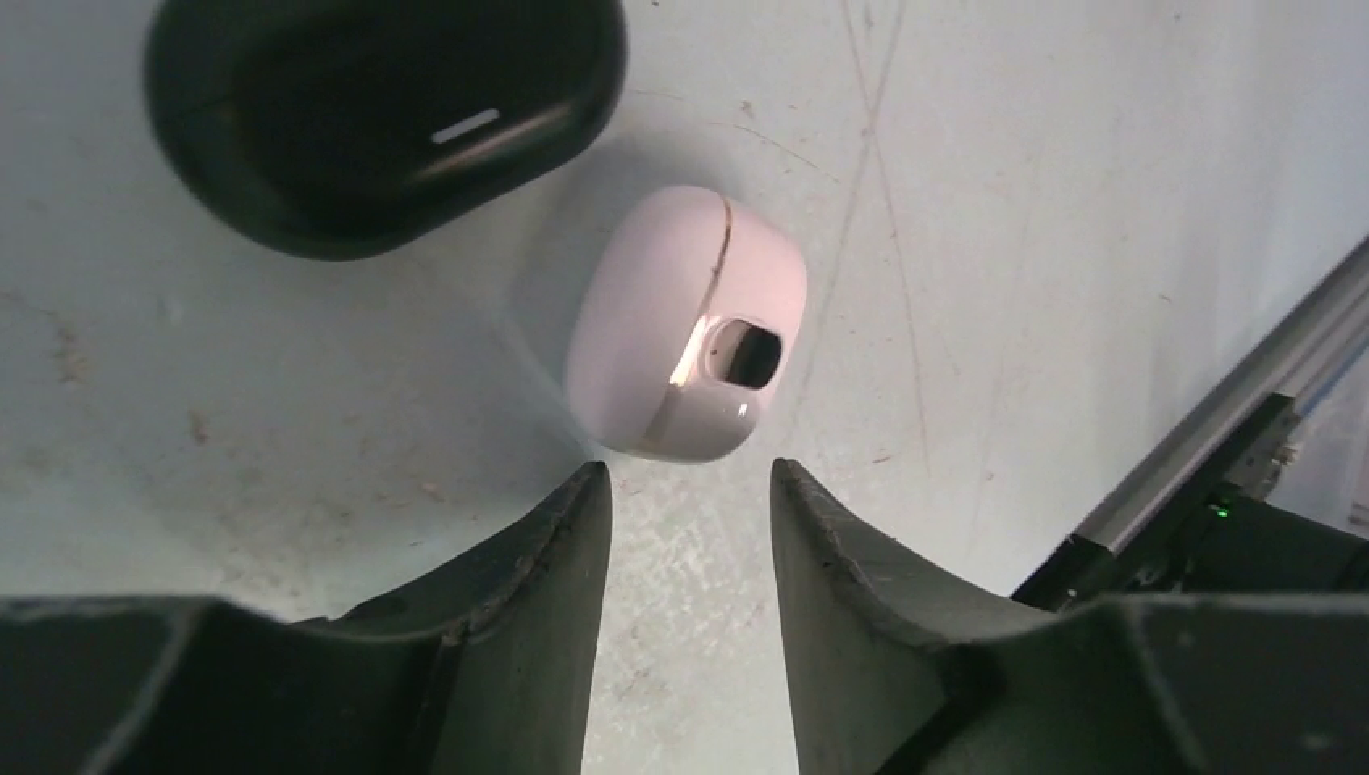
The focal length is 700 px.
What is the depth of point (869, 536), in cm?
10.4
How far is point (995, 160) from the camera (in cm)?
19.6
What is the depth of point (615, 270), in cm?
12.4
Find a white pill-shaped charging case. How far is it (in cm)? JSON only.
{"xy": [691, 314], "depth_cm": 12.2}
